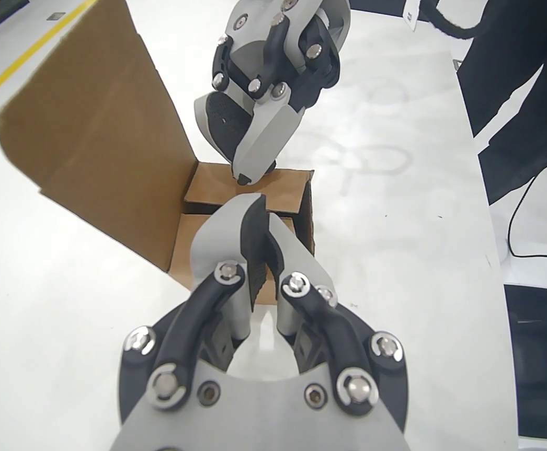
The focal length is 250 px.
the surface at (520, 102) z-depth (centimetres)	139.8
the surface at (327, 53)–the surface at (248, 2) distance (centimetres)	8.0
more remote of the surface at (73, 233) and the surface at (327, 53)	surface at (73, 233)
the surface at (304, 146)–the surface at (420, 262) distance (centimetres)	16.6
